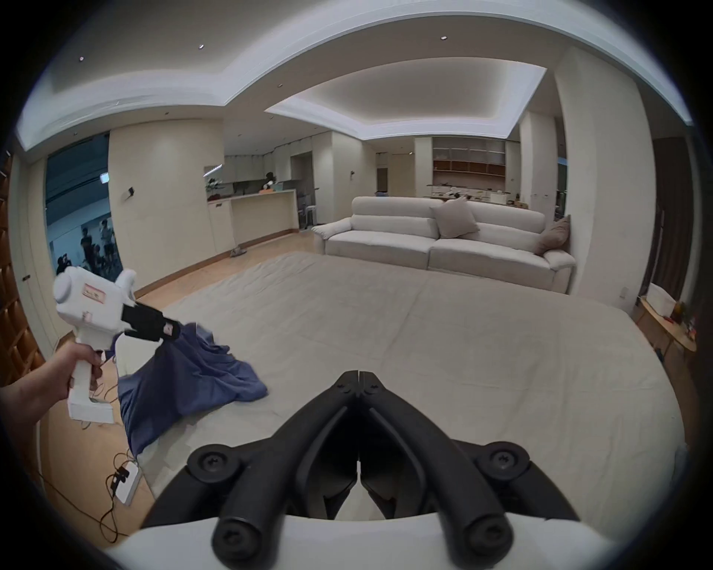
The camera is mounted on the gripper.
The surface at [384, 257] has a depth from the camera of 2.0m.
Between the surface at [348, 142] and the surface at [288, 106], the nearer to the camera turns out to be the surface at [288, 106].
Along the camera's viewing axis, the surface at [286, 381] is 0.4m out.
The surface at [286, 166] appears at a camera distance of 5.1m.
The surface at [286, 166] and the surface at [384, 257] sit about 4.9m from each other.
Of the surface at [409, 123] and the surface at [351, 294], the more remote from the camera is the surface at [409, 123].
